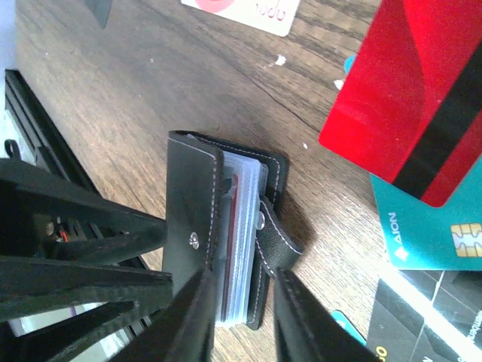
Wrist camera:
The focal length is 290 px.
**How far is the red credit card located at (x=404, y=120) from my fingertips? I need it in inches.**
About 3.2 in.

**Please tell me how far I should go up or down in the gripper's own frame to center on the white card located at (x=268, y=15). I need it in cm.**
Up 8.4 cm.

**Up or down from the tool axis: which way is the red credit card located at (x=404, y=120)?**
Up.

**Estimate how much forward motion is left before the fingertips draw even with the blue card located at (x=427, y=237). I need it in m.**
About 0.016 m.

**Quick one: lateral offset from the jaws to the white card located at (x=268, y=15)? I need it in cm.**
Right 1.1 cm.

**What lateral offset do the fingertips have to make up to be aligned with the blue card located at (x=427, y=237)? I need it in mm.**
Right 66 mm.

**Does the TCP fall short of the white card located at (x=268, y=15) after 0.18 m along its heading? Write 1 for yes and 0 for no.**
0

